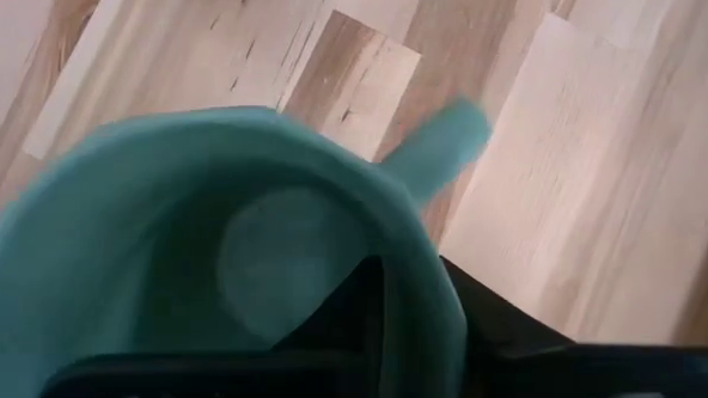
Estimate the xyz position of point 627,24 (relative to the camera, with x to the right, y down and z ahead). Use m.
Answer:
(0.132, -0.084, 0.182)

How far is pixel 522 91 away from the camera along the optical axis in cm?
17.7

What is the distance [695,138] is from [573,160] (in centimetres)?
6.5

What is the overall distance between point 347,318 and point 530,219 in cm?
13.6

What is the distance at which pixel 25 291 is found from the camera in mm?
70

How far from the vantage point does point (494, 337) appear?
0.06 meters

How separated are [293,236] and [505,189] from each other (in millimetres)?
97

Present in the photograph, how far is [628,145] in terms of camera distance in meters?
0.18

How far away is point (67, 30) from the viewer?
0.541ft

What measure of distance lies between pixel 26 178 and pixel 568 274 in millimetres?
237

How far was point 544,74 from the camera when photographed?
0.585ft

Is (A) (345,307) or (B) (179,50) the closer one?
(A) (345,307)

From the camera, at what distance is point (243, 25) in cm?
17.0

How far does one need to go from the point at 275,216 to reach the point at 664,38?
0.20 meters

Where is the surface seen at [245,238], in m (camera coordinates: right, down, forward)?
(-0.041, 0.015, 0.148)

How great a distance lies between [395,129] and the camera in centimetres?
17.3

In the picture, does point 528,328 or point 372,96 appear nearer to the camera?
point 528,328

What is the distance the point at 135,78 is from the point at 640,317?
252 mm

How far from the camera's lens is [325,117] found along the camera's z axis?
17.1 cm

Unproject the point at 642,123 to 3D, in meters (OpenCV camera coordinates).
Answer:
(0.139, -0.036, 0.181)

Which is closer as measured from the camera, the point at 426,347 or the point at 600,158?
the point at 426,347
